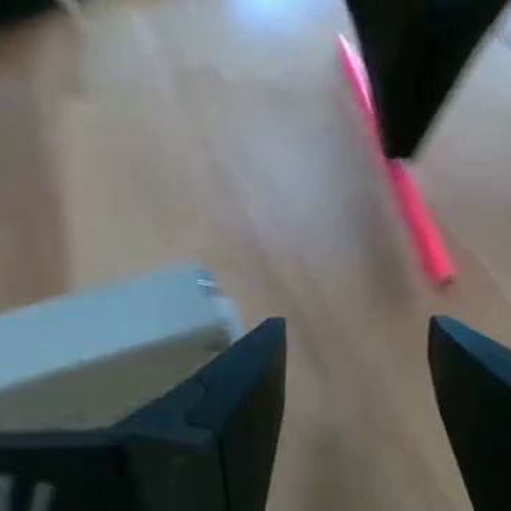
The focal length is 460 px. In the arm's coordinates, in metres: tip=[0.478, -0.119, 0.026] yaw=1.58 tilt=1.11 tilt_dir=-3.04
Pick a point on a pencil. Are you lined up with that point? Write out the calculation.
Pencil: pixel (408, 213)
Going straight down, the gripper lands at: (376, 395)
Error right in the picture ~ 0.018 m
Error up in the picture ~ 0.070 m
Picture right, in the arm's axes = (cos(yaw), sin(yaw)) = (cos(1.58), sin(1.58)) = (-0.009, 1.000)
Picture up, in the arm's axes = (-sin(yaw), cos(yaw)) = (-1.000, -0.009)
Move = error right * picture right + error up * picture up = 0.018 * (-0.009, 1.000) + 0.070 * (-1.000, -0.009) = (-0.070, 0.017) m
New position = tip + move = (0.478, -0.119) + (-0.070, 0.017) = (0.408, -0.102) m
Distance to move = sqrt((-0.070)**2 + 0.017**2) = 0.072 m
Lined up (within 0.02 m)? 0.072 >= 0.02, so no
